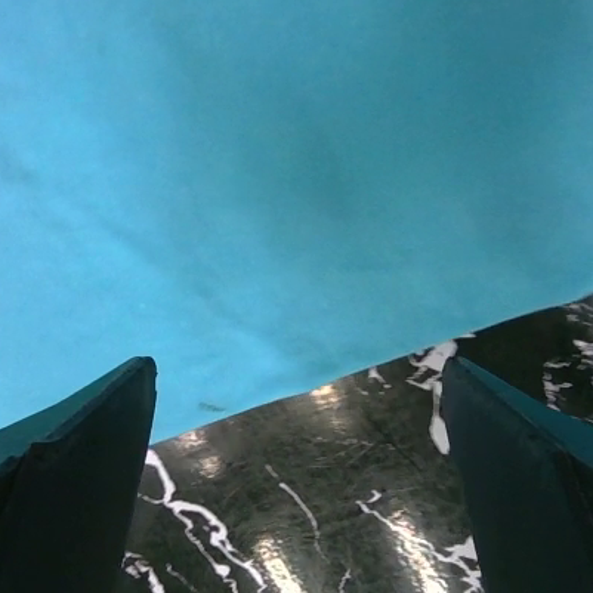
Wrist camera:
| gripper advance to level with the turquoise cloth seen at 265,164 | 0.068 meters |
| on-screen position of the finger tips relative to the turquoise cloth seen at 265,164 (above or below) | below |
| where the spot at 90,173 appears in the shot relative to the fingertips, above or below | above |
